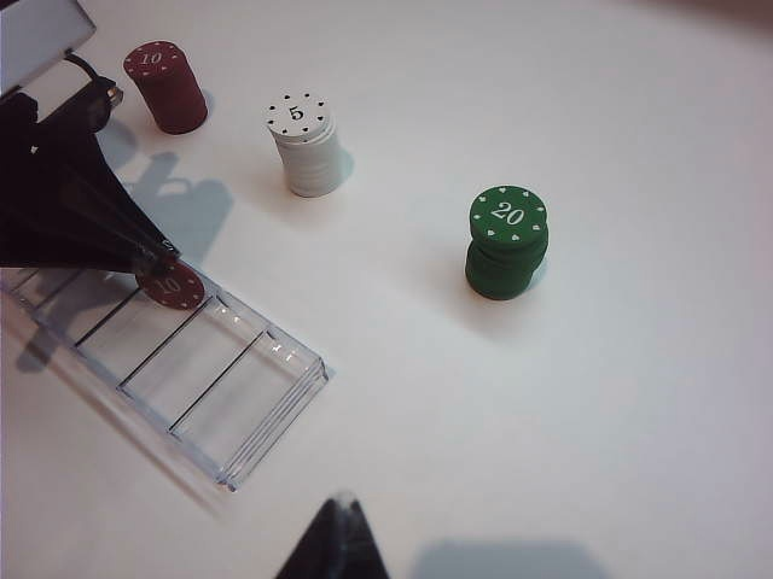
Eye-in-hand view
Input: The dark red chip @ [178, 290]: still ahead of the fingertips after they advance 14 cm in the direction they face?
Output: Yes.
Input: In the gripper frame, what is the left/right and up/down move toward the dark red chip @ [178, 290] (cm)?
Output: 11.7 left, 8.3 down
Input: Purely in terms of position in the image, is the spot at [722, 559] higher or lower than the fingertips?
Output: Lower.
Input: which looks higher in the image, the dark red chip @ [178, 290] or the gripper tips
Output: The dark red chip @ [178, 290].
